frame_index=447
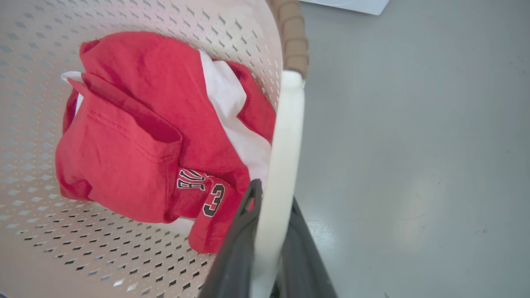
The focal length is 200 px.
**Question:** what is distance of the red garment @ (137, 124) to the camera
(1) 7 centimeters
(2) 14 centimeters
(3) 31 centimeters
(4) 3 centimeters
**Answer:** 2

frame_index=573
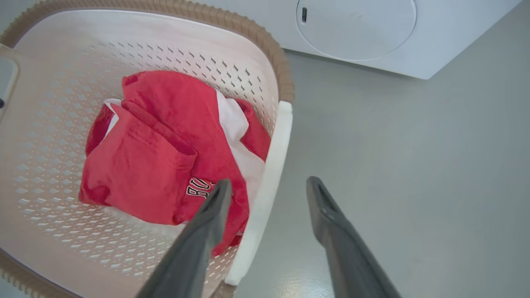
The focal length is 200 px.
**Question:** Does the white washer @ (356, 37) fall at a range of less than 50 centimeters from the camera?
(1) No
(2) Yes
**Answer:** 2

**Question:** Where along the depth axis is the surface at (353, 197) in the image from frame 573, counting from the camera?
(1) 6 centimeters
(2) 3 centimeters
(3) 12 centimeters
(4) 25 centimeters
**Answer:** 4

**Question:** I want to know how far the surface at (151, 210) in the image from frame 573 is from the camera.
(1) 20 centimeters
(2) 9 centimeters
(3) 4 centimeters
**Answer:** 1

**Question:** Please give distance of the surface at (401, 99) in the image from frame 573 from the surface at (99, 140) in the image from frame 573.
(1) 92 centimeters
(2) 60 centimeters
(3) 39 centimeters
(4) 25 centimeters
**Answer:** 3

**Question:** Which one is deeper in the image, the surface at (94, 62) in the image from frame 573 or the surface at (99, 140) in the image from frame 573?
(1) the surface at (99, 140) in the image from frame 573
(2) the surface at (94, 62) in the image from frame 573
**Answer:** 1

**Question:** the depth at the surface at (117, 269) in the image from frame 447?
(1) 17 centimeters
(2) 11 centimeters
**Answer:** 1

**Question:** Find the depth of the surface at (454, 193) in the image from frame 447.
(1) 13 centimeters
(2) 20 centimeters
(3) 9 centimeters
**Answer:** 2

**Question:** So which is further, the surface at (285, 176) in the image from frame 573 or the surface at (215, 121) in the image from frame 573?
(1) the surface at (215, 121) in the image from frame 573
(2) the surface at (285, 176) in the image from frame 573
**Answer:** 2

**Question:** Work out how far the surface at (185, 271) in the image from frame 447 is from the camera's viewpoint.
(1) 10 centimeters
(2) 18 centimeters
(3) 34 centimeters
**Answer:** 2

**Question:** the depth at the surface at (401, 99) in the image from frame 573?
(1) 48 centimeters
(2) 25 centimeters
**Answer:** 2

